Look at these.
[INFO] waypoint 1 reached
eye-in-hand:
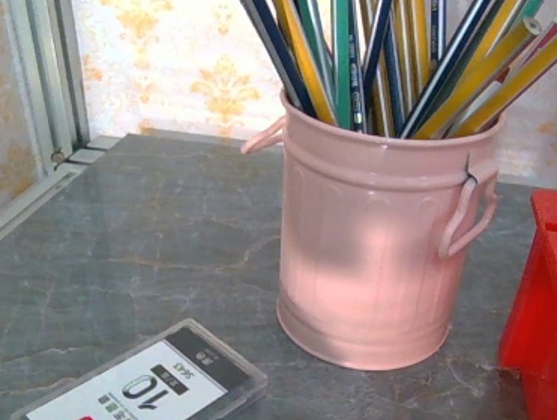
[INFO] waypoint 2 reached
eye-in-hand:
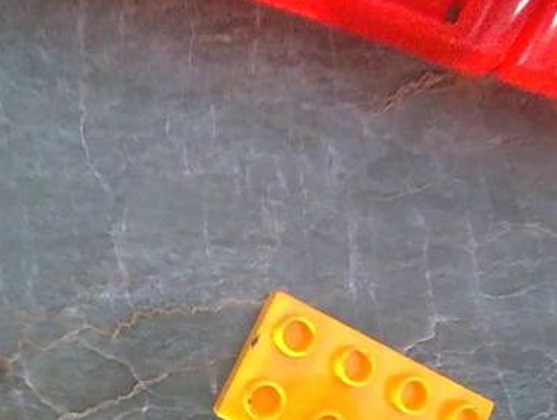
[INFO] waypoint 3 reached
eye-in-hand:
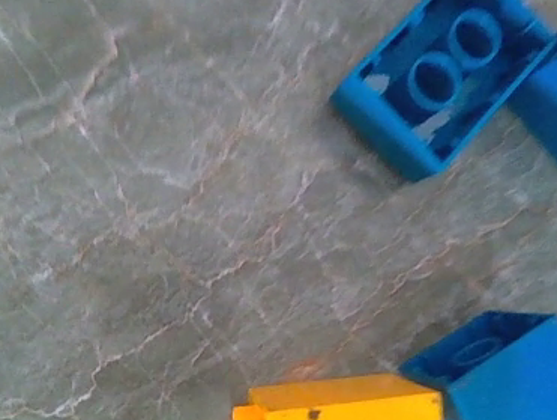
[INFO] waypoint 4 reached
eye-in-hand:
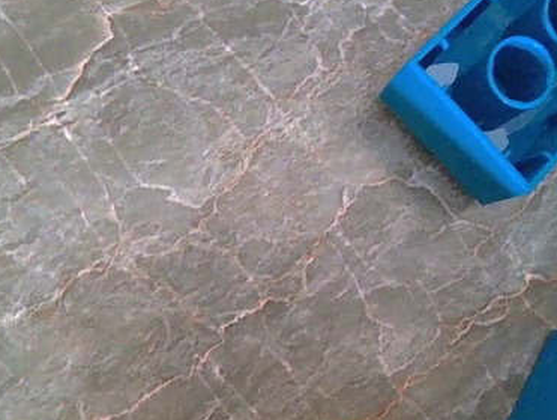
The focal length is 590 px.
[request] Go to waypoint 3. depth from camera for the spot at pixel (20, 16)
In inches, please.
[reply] Roughly 5.9 inches from the viewpoint.
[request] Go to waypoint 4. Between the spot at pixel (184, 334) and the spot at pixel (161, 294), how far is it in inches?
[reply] That's roughly 0.4 inches.
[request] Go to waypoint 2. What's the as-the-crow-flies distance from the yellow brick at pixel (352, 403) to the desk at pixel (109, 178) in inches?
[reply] Somewhere around 3.1 inches.
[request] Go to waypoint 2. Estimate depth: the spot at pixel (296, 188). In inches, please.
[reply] Maybe 6.0 inches.
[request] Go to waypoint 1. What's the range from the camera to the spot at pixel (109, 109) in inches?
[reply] The camera is 21.1 inches from the spot at pixel (109, 109).
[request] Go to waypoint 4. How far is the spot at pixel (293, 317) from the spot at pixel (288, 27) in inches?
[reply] Looks like 2.3 inches.
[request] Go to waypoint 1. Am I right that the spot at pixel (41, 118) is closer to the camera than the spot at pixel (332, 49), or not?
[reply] Nope.
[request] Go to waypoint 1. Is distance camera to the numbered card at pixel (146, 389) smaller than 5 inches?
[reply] Nope.
